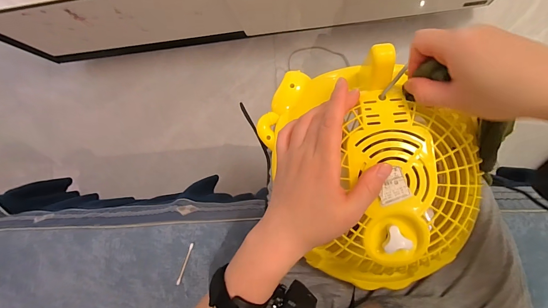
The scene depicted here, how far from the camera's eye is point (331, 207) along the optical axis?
248 millimetres

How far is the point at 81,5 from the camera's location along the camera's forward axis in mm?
706

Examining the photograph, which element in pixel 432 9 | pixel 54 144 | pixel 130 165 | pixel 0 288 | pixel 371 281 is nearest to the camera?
pixel 371 281

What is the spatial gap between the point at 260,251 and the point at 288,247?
0.026 metres

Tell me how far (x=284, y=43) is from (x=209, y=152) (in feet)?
1.310

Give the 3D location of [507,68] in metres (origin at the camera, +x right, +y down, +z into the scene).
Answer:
(0.161, -0.059, 0.202)

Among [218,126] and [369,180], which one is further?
[218,126]

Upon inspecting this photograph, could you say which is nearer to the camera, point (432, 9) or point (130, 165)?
point (432, 9)

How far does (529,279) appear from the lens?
0.420m

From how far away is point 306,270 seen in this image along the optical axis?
15.71 inches

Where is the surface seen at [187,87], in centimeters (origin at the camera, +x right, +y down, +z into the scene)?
(-26.9, -20.8, 95.7)

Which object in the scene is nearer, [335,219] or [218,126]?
[335,219]

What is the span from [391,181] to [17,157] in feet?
5.010

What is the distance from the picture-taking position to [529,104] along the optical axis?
0.653 ft

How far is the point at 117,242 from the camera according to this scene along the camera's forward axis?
544 millimetres

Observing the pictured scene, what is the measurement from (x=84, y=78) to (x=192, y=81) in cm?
41.3

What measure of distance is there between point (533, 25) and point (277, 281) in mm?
951

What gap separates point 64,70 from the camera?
1083mm

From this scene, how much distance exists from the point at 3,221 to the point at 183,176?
1.330ft

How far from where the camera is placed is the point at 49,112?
1.129m

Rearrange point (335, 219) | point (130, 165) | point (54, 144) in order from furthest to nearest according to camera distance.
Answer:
point (54, 144) → point (130, 165) → point (335, 219)

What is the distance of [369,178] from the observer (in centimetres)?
25.6

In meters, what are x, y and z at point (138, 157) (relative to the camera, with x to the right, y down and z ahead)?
(-0.421, 0.012, 0.963)
